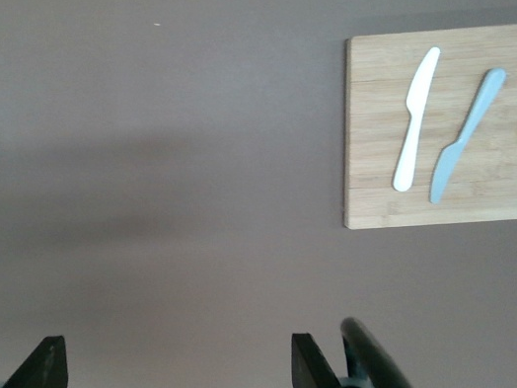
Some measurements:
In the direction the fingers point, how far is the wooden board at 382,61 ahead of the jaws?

Approx. 0.313 m.

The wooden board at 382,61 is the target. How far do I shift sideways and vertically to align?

Right by 0.228 m; up by 0.192 m.

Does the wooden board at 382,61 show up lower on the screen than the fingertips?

No.

